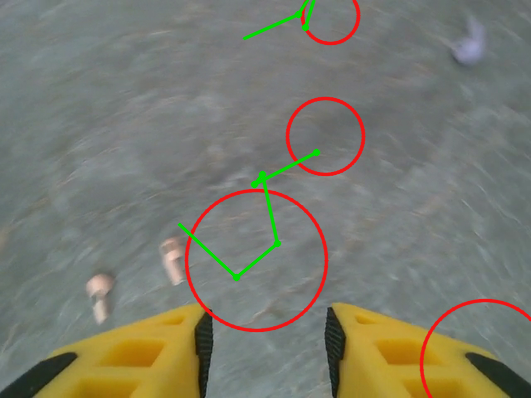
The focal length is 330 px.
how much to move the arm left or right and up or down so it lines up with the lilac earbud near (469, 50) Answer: right: 0.148 meters; up: 0.066 meters
